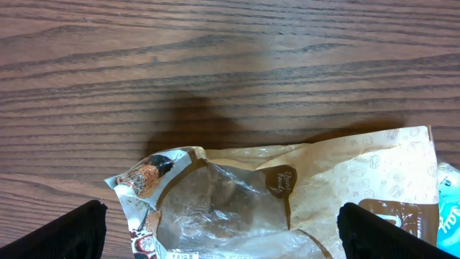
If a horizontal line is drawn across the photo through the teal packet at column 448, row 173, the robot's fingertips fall below it.
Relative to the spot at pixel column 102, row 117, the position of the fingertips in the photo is lower.
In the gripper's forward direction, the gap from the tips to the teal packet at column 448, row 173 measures 4 centimeters.
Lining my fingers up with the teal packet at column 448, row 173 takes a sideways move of 13 centimeters to the right.
